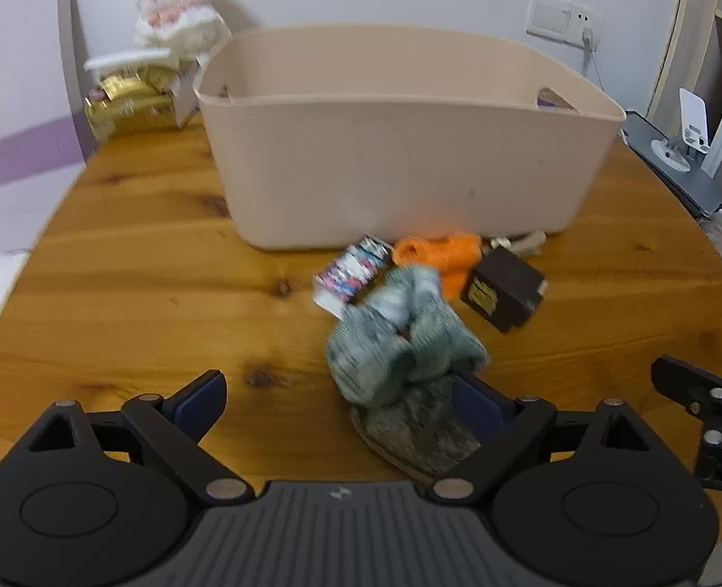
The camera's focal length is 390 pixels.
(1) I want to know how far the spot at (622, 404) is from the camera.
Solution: 8.6cm
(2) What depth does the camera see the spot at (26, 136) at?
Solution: 44.6cm
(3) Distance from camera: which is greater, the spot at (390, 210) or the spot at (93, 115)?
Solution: The spot at (93, 115)
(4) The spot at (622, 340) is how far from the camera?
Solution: 23.3cm
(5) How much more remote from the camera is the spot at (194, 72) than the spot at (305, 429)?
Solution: 21.6cm
